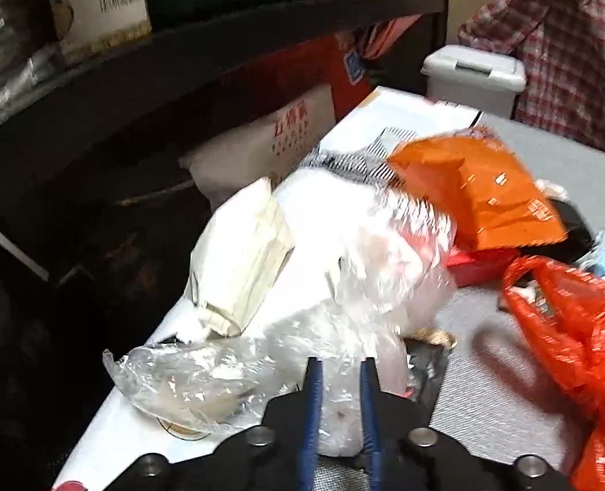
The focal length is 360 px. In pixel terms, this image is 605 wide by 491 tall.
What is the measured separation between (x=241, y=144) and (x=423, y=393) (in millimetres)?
277

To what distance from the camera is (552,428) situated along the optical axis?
135mm

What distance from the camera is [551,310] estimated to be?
0.482 ft

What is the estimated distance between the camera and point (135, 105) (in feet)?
0.557

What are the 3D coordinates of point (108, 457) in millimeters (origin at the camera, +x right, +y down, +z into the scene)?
(-111, 111, 149)

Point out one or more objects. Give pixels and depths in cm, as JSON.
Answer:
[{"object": "grey table", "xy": [544, 422], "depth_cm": 13.8}]

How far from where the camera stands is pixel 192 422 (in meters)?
0.149

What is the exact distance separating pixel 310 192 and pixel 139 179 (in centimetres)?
16.3

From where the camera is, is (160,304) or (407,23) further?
(407,23)

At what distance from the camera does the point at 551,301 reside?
14.5cm

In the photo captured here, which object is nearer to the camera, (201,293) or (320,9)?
(201,293)

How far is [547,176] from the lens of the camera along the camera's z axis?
1.021 ft

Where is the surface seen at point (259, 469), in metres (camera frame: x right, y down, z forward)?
(-0.011, 0.048, 0.066)

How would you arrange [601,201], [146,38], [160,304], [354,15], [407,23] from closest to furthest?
[146,38], [601,201], [354,15], [160,304], [407,23]

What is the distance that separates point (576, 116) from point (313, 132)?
68.6 centimetres

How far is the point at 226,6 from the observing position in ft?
0.776

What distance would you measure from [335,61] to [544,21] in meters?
0.519

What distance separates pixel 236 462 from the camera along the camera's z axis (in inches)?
2.60
